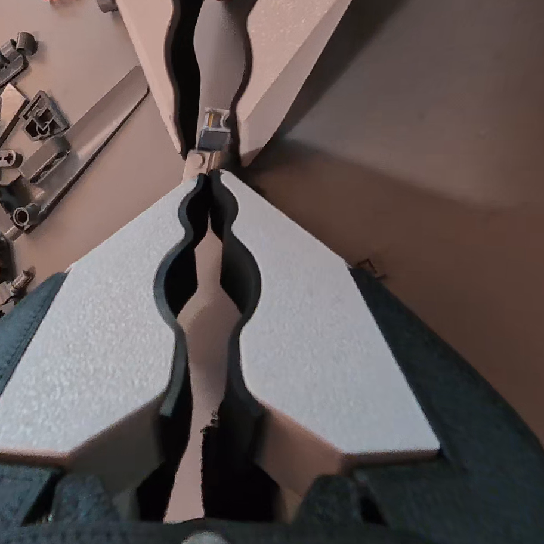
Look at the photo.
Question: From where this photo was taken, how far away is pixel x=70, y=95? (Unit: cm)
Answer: 19.1 cm

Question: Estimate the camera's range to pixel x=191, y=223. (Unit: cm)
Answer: 11.6 cm

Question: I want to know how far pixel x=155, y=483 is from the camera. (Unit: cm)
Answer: 16.3 cm

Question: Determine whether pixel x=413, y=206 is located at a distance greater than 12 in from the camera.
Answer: no

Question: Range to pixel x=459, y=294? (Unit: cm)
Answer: 14.0 cm

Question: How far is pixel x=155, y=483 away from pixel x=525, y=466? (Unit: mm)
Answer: 126 mm

